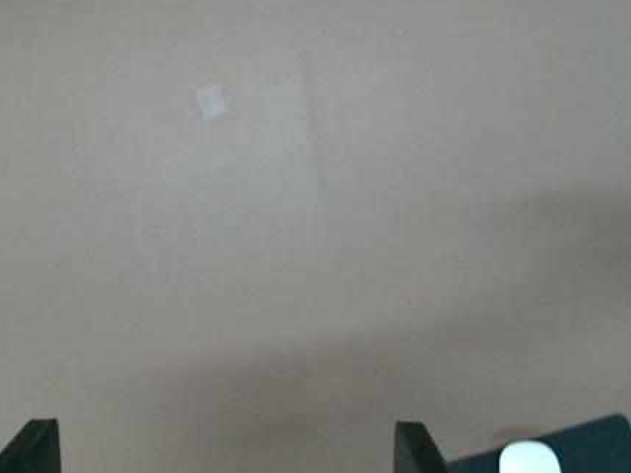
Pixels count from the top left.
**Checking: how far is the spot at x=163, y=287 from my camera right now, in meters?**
0.558 meters

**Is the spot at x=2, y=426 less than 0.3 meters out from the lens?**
No

